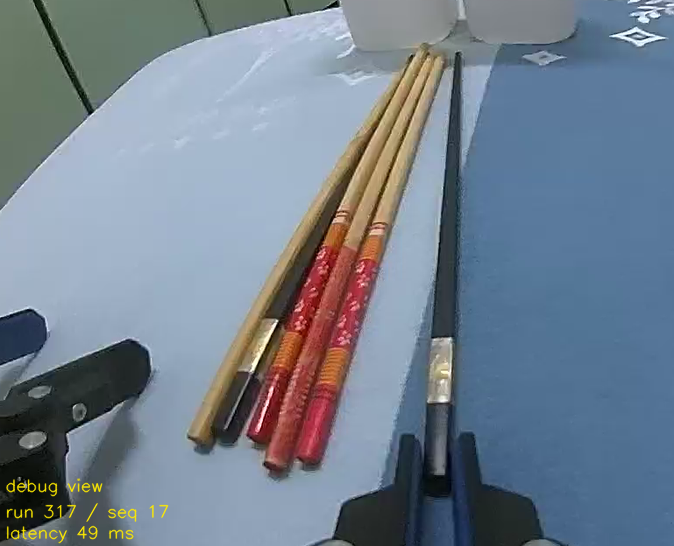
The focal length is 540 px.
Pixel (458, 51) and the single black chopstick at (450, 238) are 160 mm apart.
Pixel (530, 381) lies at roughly 129 mm from the camera.
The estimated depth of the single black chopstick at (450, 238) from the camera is 170 mm.
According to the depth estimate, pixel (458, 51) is 278 mm from the camera.
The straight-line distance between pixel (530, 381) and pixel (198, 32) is 1771 mm.
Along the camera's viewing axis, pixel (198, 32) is 1610 mm out.
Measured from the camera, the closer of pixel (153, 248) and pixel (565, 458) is pixel (565, 458).
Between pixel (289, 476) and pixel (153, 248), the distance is 138 mm.
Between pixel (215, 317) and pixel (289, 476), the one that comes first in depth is pixel (289, 476).
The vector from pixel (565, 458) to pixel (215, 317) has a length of 124 mm.
